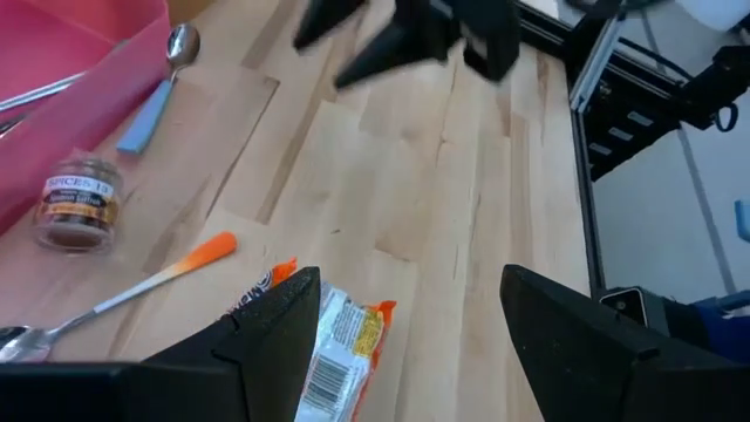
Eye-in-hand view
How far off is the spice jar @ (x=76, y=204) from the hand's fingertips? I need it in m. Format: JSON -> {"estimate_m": 0.225}
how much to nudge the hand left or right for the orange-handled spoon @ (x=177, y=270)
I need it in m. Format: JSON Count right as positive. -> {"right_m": -0.150}
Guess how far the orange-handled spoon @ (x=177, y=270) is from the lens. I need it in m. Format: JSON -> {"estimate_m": 0.262}
